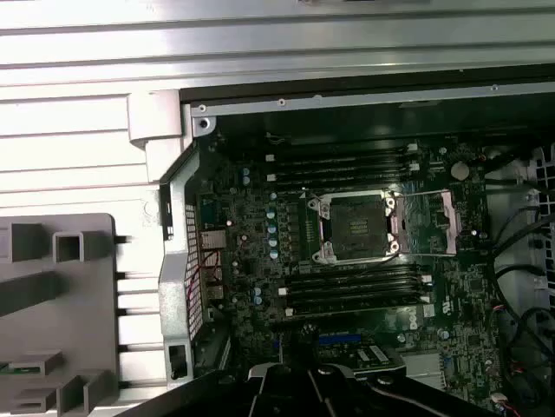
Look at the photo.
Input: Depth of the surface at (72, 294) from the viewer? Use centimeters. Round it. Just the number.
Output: 37
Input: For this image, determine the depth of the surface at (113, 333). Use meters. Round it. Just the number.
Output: 0.37
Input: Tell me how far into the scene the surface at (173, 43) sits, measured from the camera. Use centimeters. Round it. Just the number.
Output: 38
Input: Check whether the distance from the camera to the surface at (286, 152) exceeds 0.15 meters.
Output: Yes.
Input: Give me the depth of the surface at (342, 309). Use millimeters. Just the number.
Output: 359
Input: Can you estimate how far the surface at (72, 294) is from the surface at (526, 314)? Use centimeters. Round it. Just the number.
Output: 49
